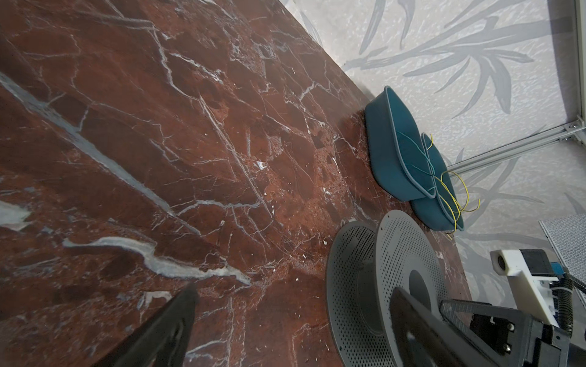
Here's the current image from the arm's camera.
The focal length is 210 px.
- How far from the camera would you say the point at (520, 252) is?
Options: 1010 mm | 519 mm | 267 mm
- 267 mm
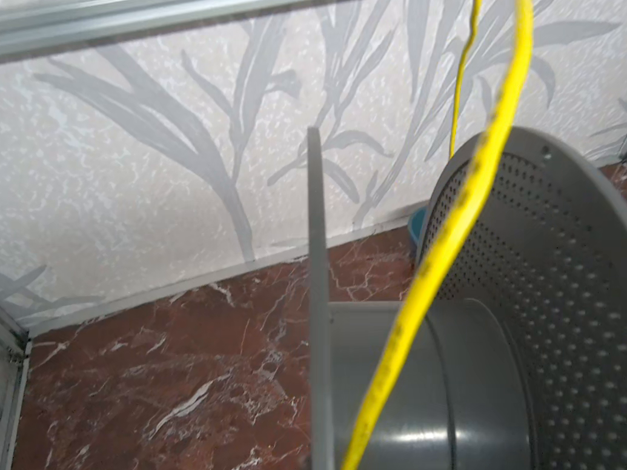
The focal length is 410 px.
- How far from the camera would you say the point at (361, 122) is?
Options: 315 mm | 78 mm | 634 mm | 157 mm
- 634 mm
